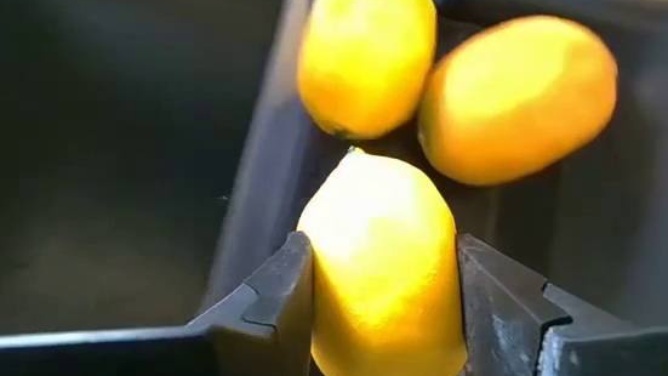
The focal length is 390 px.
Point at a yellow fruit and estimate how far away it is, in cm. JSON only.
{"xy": [520, 98], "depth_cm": 13.1}
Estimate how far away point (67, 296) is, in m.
0.17
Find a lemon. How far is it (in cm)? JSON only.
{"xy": [377, 221], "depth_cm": 9.7}
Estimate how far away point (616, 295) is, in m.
0.17
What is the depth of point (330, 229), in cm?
9.8
